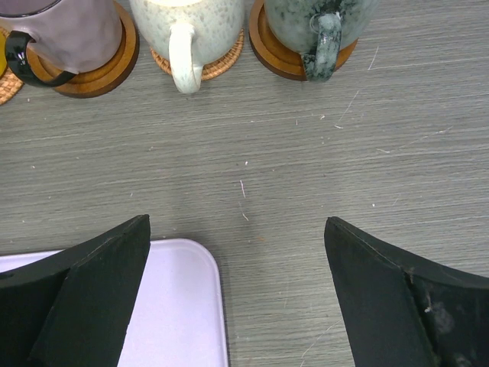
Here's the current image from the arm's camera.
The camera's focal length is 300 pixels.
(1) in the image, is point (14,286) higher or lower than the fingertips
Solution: Lower.
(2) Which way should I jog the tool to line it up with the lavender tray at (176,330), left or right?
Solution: Left.
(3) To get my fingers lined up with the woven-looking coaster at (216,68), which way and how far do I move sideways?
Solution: 2.1 centimetres to the left.
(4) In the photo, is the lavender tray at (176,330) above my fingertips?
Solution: No.
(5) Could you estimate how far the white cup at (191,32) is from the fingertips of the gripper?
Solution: Approx. 15.3 centimetres.
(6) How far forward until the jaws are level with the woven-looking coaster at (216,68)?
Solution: Approx. 19.6 centimetres.
